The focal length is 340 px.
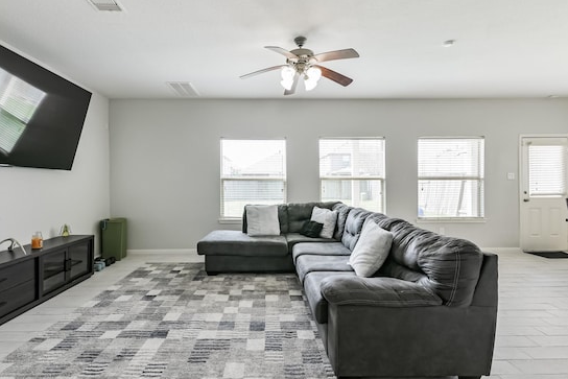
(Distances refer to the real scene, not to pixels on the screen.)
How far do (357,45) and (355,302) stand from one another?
8.90 feet

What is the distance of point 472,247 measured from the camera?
208 cm

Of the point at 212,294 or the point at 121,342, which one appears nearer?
the point at 121,342

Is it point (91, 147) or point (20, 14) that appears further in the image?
point (91, 147)

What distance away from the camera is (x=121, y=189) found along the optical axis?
5.69 metres

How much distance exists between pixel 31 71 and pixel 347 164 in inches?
182

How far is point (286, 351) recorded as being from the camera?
2.46 metres

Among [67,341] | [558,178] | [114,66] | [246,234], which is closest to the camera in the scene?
[67,341]

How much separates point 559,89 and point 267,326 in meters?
5.84

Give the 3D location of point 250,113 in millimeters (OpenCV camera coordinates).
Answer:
(-594, -1314, 5820)

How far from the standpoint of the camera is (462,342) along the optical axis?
2.08 metres

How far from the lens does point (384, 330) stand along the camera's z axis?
204cm

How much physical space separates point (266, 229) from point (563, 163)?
5320 millimetres

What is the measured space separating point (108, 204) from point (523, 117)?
731cm

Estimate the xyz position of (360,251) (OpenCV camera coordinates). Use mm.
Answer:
(643, 521, 2921)

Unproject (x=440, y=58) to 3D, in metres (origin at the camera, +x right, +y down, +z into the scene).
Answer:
(1.82, -1.53, 4.07)

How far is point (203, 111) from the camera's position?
577cm

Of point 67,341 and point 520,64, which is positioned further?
point 520,64

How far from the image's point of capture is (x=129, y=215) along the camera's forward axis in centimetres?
571

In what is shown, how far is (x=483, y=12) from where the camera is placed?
295cm

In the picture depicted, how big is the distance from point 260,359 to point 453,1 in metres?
3.09

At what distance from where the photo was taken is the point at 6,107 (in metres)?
3.05

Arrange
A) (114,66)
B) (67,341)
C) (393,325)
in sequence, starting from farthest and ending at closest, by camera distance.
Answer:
(114,66) > (67,341) > (393,325)
